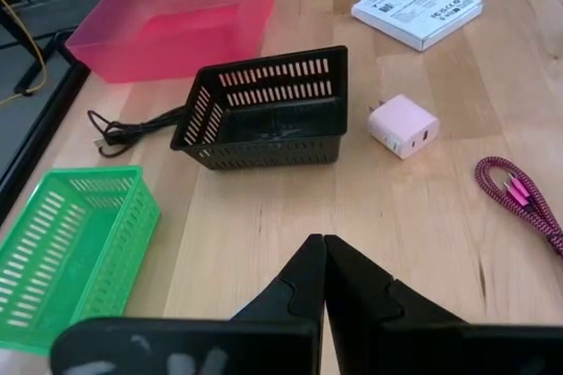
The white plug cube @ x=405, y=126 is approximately 2.0 inches in width.
